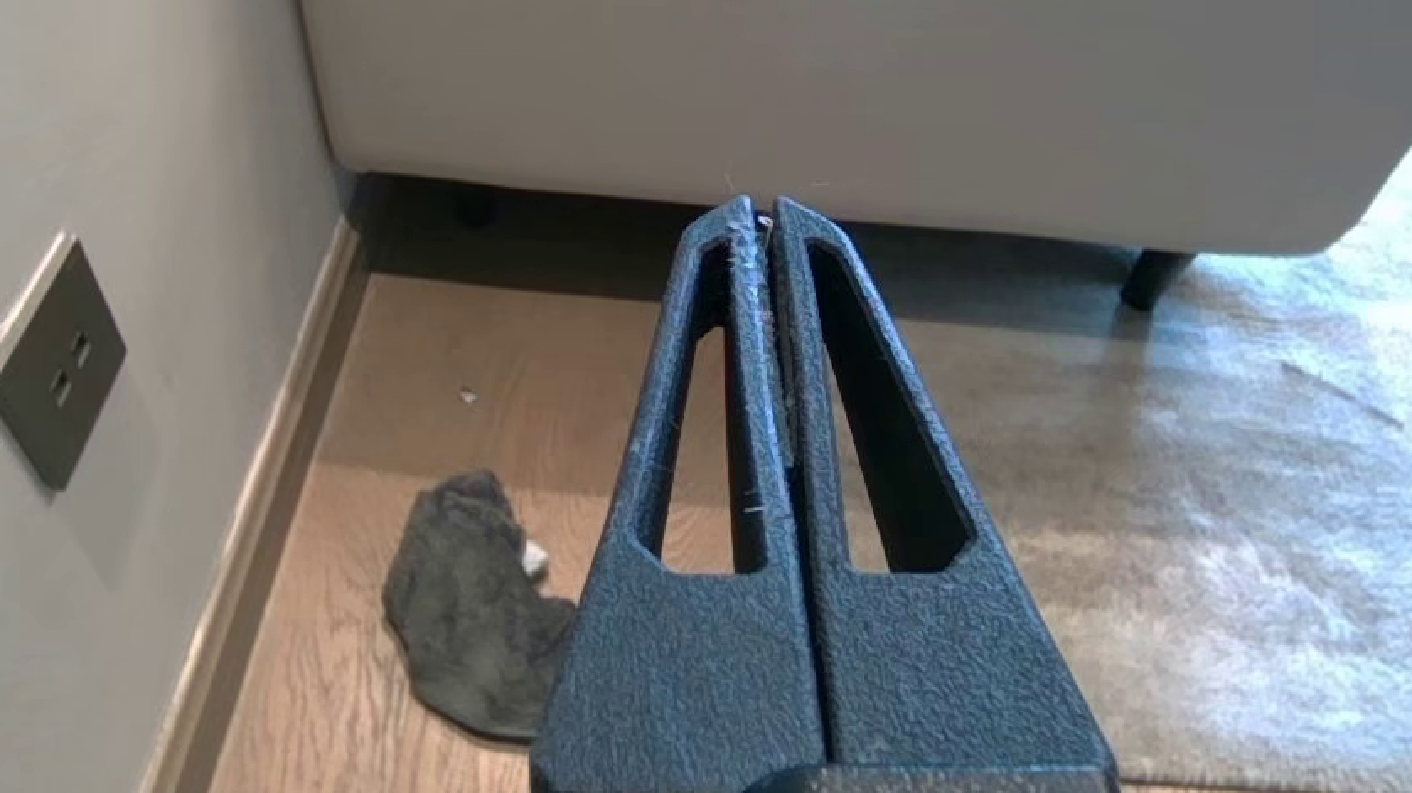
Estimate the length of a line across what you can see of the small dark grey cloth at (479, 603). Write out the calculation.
Real span: about 14.8 cm
Endpoints: (440, 712), (513, 510)
Apparent span = sqrt((513 - 440)^2 + (712 - 510)^2) = 215 px
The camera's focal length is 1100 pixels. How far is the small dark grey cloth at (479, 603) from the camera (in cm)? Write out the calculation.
Depth = focal length * real span / apparent span = 1100 * 14.8 / 215 = 75.7 cm
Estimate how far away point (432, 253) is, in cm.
103.5
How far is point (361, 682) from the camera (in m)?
0.77
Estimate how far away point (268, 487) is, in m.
0.80
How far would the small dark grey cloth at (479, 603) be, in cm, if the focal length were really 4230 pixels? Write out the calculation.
Depth = focal length * real span / apparent span = 4230 * 14.8 / 215 = 291.2 cm
